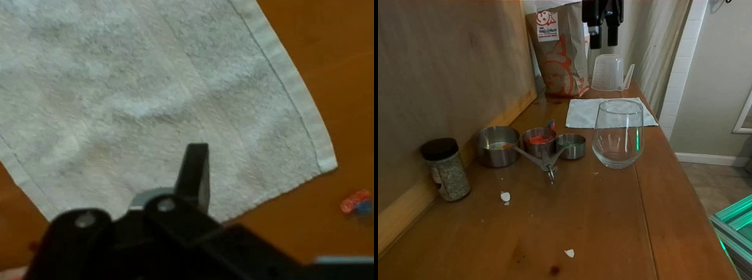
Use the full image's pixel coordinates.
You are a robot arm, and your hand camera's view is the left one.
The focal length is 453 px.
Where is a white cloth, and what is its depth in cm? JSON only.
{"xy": [115, 61], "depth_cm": 33.3}
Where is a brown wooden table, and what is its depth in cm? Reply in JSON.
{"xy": [344, 31], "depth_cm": 33.4}
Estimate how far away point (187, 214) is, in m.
0.111
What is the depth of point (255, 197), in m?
0.362
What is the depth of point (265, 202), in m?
0.367
